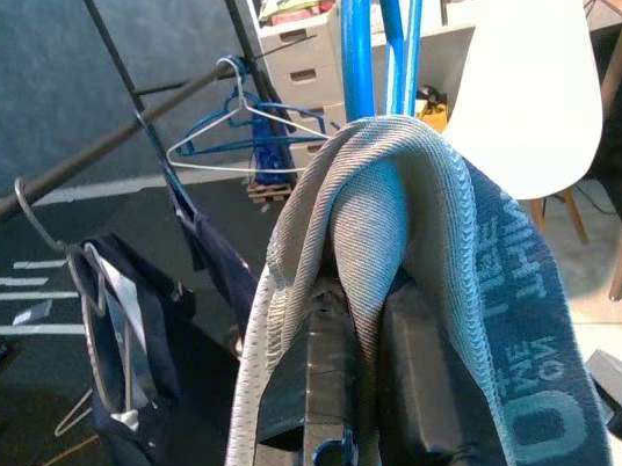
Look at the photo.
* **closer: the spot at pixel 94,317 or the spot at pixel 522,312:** spot at pixel 522,312
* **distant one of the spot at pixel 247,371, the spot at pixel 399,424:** spot at pixel 247,371
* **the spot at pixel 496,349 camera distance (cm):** 11.2
